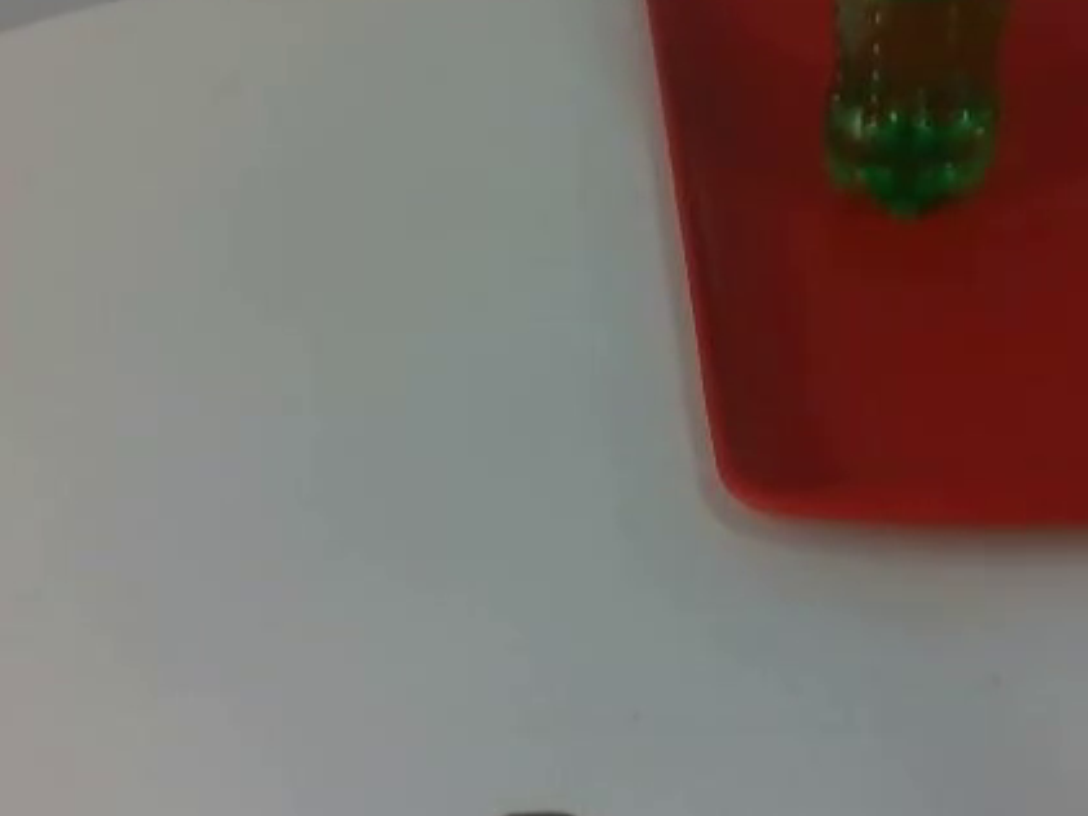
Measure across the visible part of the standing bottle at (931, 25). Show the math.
Actual size ≈ 5.6 cm
Edges: (835, 24), (1003, 27)
Size in the image = √((1003 - 835)² + (27 - 24)²) = 168 px
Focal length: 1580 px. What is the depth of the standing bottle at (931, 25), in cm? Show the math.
Depth = focal length · actual size / size in the image = 1580 · 5.6 / 168 = 52.7 cm
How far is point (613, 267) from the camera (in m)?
0.577
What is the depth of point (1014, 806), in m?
0.430
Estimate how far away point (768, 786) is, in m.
0.438
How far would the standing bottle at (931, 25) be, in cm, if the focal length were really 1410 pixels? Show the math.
Depth = focal length · actual size / size in the image = 1410 · 5.6 / 168 = 47.0 cm
